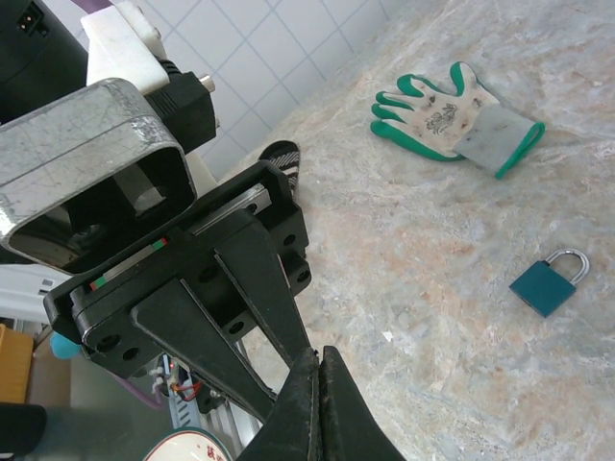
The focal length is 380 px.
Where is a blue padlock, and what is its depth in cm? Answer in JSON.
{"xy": [541, 287], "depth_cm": 31.7}
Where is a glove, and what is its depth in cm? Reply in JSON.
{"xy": [434, 124], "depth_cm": 45.5}
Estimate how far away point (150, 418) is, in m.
0.52
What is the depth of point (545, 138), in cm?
38.6
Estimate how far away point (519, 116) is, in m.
0.39
